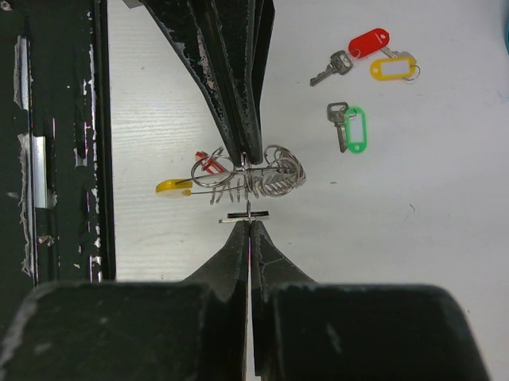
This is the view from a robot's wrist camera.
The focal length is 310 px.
Operator: Determine whether the green-tagged key at x=355, y=117 must move left or right to become horizontally centred in the image.
Robot: left
Operator: Given the red-tagged key at x=371, y=41, is the green-tagged key at x=355, y=117 down or up from it in the picture?
Robot: down
Operator: Fingers open to 5 cm. Is the yellow tag at x=398, y=67 narrow enough for them?
Robot: yes
Operator: Compared with 1 cm, is the red-tagged key at x=371, y=41 narrower?
Robot: no
